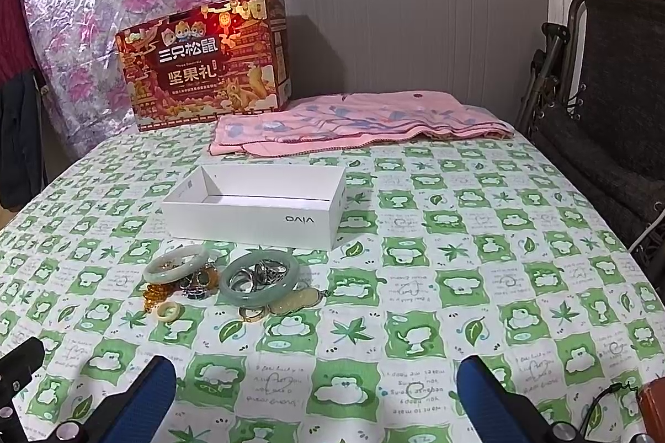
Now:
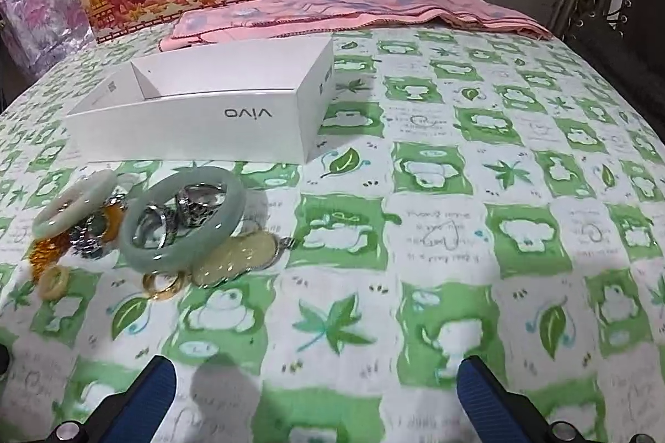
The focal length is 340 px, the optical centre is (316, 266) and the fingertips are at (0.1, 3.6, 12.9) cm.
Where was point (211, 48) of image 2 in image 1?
[262, 164]
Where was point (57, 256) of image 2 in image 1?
[165, 296]
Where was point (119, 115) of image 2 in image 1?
[206, 210]
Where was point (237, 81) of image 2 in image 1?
[281, 191]
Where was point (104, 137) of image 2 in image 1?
[192, 223]
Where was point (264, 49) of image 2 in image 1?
[301, 171]
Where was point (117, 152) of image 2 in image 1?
[200, 234]
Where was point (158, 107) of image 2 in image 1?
[236, 209]
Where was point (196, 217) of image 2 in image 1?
[270, 278]
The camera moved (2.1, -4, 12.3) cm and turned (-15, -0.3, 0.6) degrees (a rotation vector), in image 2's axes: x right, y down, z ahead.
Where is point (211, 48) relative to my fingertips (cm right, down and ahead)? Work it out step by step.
Same point in image 1: (262, 164)
Lens distortion: too large to triangulate
Depth ≈ 21.3 cm
Right of the camera ≈ -8.0 cm
Down from the camera ≈ -16.7 cm
Offset = (right, down, depth) - fingertips = (-8.0, -16.7, 21.3) - (0.1, 3.6, 12.9) = (-8.1, -20.3, 8.4) cm
Between the fingers? no
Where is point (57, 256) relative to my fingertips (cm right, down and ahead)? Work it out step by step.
Same point in image 1: (165, 296)
Lens distortion: too large to triangulate
Depth ≈ 16.2 cm
Right of the camera ≈ -15.7 cm
Down from the camera ≈ -0.6 cm
Offset = (right, down, depth) - fingertips = (-15.7, -0.6, 16.2) - (0.1, 3.6, 12.9) = (-15.8, -4.2, 3.3) cm
Between the fingers? no
